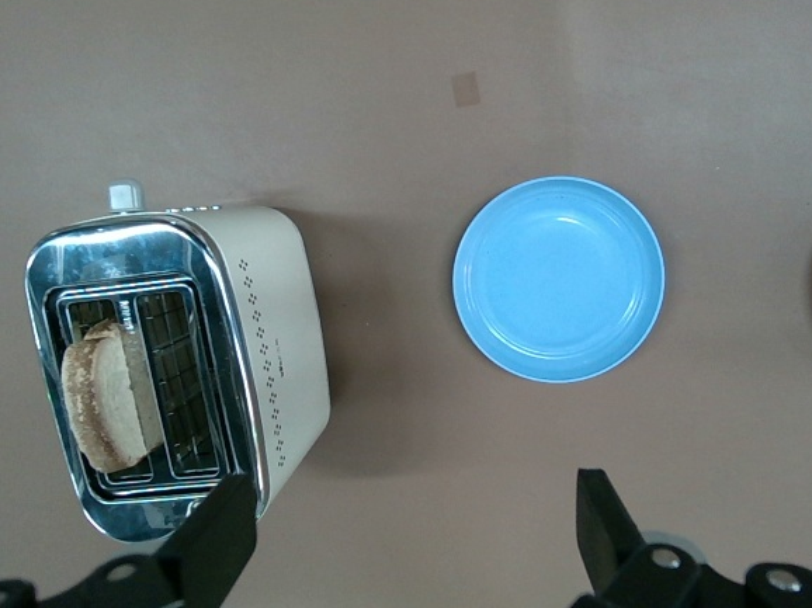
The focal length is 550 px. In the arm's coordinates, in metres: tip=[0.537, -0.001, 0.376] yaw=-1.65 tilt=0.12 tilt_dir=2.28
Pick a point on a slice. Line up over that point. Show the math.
Slice: pixel (107, 386)
Going straight down, the gripper lands at: (476, 274)
Offset right in the image ≈ -0.236 m
Offset up in the image ≈ -0.040 m
Image right, in the arm's axes = (cos(yaw), sin(yaw)) = (cos(-1.65), sin(-1.65)) = (-0.079, -0.997)
Image up, in the arm's axes = (-sin(yaw), cos(yaw)) = (0.997, -0.079)
Move = offset right · image right + offset up · image up = -0.236 · (-0.079, -0.997) + (-0.040) · (0.997, -0.079) = (-0.021, 0.238) m
Goal = tip + move = (0.537, -0.001) + (-0.021, 0.238) = (0.516, 0.237) m
Length of the move = √((-0.021)² + 0.238²) = 0.239 m
Lined up before the move (within 0.02 m)? 0.239 ≥ 0.02, so no
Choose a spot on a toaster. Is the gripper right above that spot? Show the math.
Toaster: pixel (211, 281)
Going straight down, the gripper lands at: (476, 274)
Offset right in the image ≈ -0.174 m
Offset up in the image ≈ 0.025 m
Image right, in the arm's axes = (cos(yaw), sin(yaw)) = (cos(-1.65), sin(-1.65)) = (-0.079, -0.997)
Image up, in the arm's axes = (-sin(yaw), cos(yaw)) = (0.997, -0.079)
Move = offset right · image right + offset up · image up = -0.174 · (-0.079, -0.997) + 0.025 · (0.997, -0.079) = (0.039, 0.172) m
Goal = tip + move = (0.537, -0.001) + (0.039, 0.172) = (0.576, 0.171) m
Length of the move = √(0.039² + 0.172²) = 0.176 m
Lined up (within 0.02 m)? 0.176 ≥ 0.02, so no
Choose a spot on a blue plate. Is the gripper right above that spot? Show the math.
Blue plate: pixel (559, 267)
Going straight down, the gripper lands at: (476, 274)
Offset right in the image ≈ 0.081 m
Offset up in the image ≈ 0.005 m
Image right, in the arm's axes = (cos(yaw), sin(yaw)) = (cos(-1.65), sin(-1.65)) = (-0.079, -0.997)
Image up, in the arm's axes = (-sin(yaw), cos(yaw)) = (0.997, -0.079)
Move = offset right · image right + offset up · image up = 0.081 · (-0.079, -0.997) + 0.005 · (0.997, -0.079) = (-0.001, -0.081) m
Goal = tip + move = (0.537, -0.001) + (-0.001, -0.081) = (0.536, -0.082) m
Length of the move = √((-0.001)² + (-0.081)²) = 0.081 m
Lined up (within 0.02 m)? 0.081 ≥ 0.02, so no
